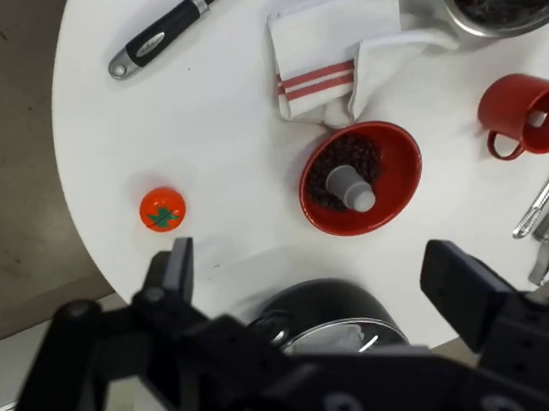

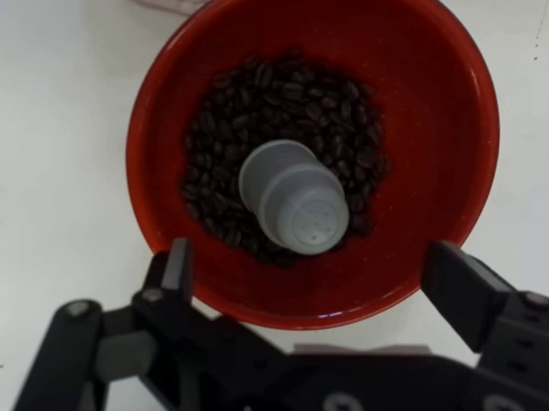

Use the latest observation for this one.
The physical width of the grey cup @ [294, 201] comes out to 4 cm.
